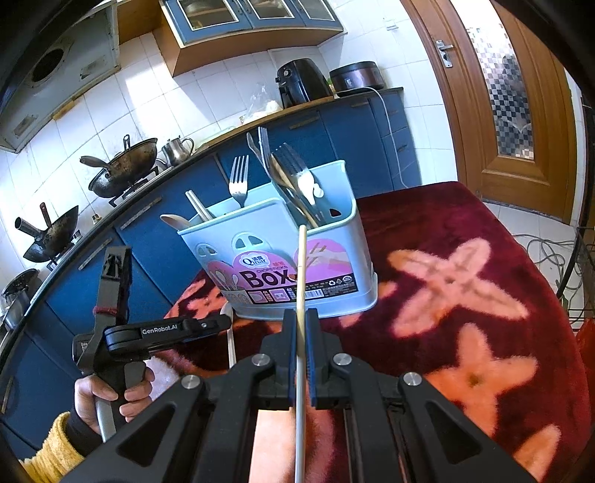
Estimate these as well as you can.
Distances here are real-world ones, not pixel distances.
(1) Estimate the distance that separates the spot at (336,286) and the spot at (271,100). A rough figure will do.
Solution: approximately 1031 millimetres
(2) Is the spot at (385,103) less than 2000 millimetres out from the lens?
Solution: yes
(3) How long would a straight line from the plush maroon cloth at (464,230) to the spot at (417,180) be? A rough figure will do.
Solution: approximately 1347 millimetres
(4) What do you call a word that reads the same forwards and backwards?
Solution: A palindrome
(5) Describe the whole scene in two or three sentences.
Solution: A kitchen with blue cabinets, white tiled walls and a wooden door is seen through a wide-angle lens. In the middle, a light blue plastic holder with forks and other utensils stands on a dark red fuzzy cloth with an orange flower pattern. Black gripper jaws reach in from the bottom, and a hand in a yellow sleeve holds a black device on the left.
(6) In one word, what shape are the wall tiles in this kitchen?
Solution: Rectangular
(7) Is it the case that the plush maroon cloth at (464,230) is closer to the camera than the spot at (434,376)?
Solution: no
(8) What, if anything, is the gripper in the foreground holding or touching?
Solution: It is holding a thin, light-coloured stick upright between its jaws.
